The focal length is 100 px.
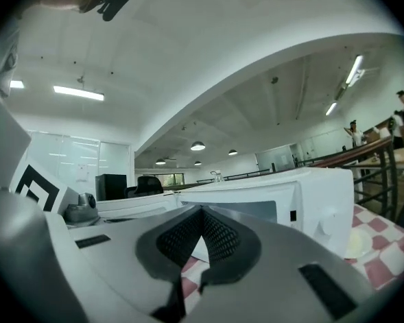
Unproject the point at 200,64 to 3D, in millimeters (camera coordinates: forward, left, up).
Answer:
(1259, 27, 1520)

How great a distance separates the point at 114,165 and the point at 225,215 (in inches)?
138.49

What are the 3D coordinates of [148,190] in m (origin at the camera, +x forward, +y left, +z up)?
(1.075, 0.598, -0.326)

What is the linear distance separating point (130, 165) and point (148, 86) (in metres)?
2.261

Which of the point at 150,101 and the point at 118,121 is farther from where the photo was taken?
the point at 118,121

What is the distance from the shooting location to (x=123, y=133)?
266.2cm

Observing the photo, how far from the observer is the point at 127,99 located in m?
1.998

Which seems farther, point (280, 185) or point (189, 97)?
point (189, 97)

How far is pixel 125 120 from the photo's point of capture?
260.4 cm

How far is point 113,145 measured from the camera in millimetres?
2502

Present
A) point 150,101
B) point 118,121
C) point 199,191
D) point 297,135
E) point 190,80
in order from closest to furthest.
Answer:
1. point 199,191
2. point 190,80
3. point 150,101
4. point 118,121
5. point 297,135

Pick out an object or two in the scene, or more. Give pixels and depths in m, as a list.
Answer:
- microwave (292,202): 0.149 m

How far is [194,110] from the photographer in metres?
1.546

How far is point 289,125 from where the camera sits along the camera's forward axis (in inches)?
140.10

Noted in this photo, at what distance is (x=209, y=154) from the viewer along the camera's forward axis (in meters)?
5.593

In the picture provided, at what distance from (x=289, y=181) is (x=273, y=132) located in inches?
199.68

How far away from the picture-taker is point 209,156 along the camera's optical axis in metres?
5.597

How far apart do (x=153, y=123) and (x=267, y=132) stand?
457.7cm
